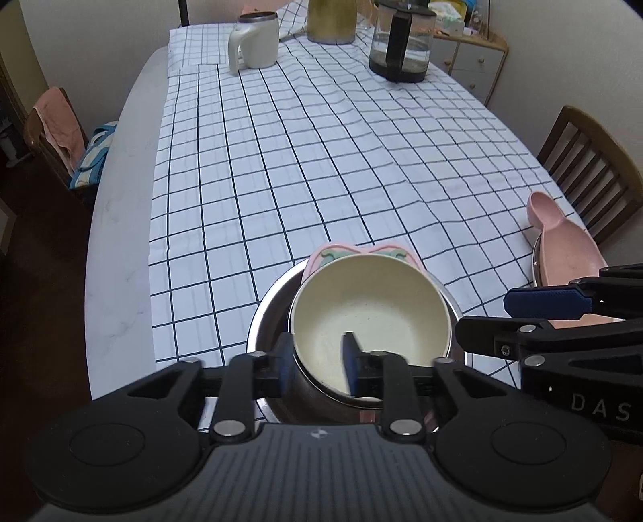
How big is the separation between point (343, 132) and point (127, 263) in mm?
372

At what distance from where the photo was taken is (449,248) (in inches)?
13.47

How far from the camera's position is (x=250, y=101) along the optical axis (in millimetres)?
497

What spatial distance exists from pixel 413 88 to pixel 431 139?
7.68 inches

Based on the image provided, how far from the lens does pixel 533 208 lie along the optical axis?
12.34 inches

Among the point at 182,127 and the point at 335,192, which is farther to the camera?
the point at 182,127

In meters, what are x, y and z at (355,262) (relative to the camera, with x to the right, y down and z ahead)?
(0.028, -0.003, 0.234)

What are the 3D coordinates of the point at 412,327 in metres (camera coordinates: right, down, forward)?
(0.077, 0.050, 0.236)

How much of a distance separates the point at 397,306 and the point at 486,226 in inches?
8.97

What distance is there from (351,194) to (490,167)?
267 mm

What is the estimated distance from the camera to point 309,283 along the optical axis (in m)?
0.221

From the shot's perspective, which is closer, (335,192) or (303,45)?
(335,192)

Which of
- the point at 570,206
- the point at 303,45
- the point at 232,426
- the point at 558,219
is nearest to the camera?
the point at 232,426

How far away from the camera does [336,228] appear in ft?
1.167

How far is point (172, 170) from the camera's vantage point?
40.1 centimetres

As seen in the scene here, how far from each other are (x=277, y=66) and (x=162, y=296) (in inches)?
22.56

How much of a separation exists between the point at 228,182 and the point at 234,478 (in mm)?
393

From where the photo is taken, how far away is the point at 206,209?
365 mm

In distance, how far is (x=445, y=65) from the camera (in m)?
0.897

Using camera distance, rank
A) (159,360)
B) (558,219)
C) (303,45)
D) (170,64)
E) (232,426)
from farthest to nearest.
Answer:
(303,45) → (170,64) → (558,219) → (159,360) → (232,426)

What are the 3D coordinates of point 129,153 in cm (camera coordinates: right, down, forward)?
(-33.4, -20.0, 42.7)

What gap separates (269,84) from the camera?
53.1 centimetres

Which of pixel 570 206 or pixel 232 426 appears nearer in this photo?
pixel 232 426
